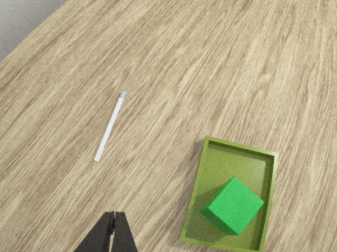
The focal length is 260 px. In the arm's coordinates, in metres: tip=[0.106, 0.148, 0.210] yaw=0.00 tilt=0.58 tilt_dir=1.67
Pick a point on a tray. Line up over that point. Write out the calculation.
Tray: at (212, 178)
Going straight down, the gripper lands at: (133, 224)
Gap right in the picture ~ 0.100 m
Gap up in the picture ~ 0.054 m
Picture right, in the arm's axes = (cos(yaw), sin(yaw)) = (cos(0.00), sin(0.00)) = (1.000, 0.000)
Picture up, in the arm's axes = (-sin(yaw), cos(yaw)) = (0.000, 1.000)
Move = gap right * picture right + gap up * picture up = 0.100 * (1.000, 0.000) + 0.054 * (0.000, 1.000) = (0.100, 0.054) m
Target = tip + move = (0.106, 0.148) + (0.100, 0.054) = (0.206, 0.202) m
Distance to move = sqrt(0.100**2 + 0.054**2) = 0.114 m
Lined up already (within 0.02 m)? 0.114 >= 0.02, so no
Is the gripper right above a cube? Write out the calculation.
Cube: at (232, 207)
Going straight down, the gripper lands at: (133, 224)
Gap right in the picture ~ 0.107 m
Gap up in the picture ~ 0.010 m
Picture right, in the arm's axes = (cos(yaw), sin(yaw)) = (cos(0.00), sin(0.00)) = (1.000, 0.000)
Picture up, in the arm's axes = (-sin(yaw), cos(yaw)) = (0.000, 1.000)
Move = gap right * picture right + gap up * picture up = 0.107 * (1.000, 0.000) + 0.010 * (0.000, 1.000) = (0.107, 0.010) m
Target = tip + move = (0.106, 0.148) + (0.107, 0.010) = (0.213, 0.158) m
Distance to move = sqrt(0.107**2 + 0.010**2) = 0.107 m
Lined up (within 0.02 m)? 0.107 >= 0.02, so no
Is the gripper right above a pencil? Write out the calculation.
Pencil: at (108, 128)
Going straight down, the gripper lands at: (133, 224)
Gap right in the picture ~ -0.034 m
Gap up in the picture ~ 0.127 m
Picture right, in the arm's axes = (cos(yaw), sin(yaw)) = (cos(0.00), sin(0.00)) = (1.000, 0.000)
Picture up, in the arm's axes = (-sin(yaw), cos(yaw)) = (0.000, 1.000)
Move = gap right * picture right + gap up * picture up = -0.034 * (1.000, 0.000) + 0.127 * (0.000, 1.000) = (-0.034, 0.127) m
Target = tip + move = (0.106, 0.148) + (-0.034, 0.127) = (0.072, 0.275) m
Distance to move = sqrt((-0.034)**2 + 0.127**2) = 0.131 m
Lined up (within 0.02 m)? 0.131 >= 0.02, so no
